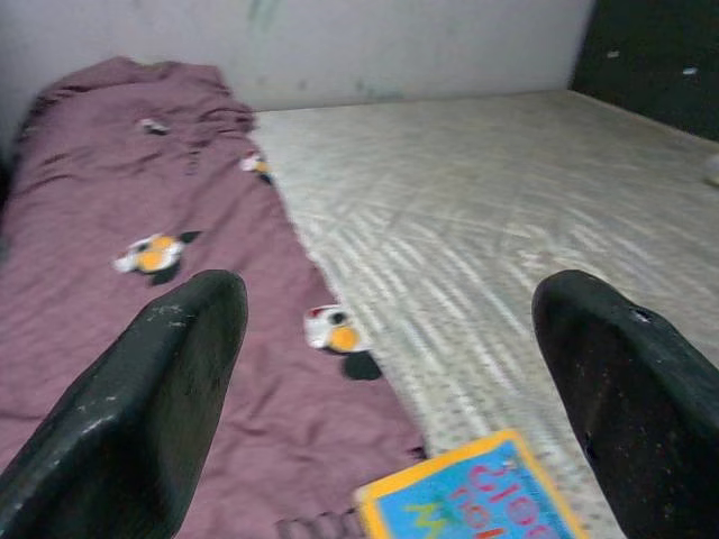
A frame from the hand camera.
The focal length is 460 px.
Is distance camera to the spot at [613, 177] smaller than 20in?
no
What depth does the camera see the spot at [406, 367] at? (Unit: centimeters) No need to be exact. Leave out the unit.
54
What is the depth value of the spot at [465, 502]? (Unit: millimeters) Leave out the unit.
387
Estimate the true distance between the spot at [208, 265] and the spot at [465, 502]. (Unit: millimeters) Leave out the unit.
447
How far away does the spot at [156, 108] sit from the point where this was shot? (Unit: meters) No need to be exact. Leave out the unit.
1.00
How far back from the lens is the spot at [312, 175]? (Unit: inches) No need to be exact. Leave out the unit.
37
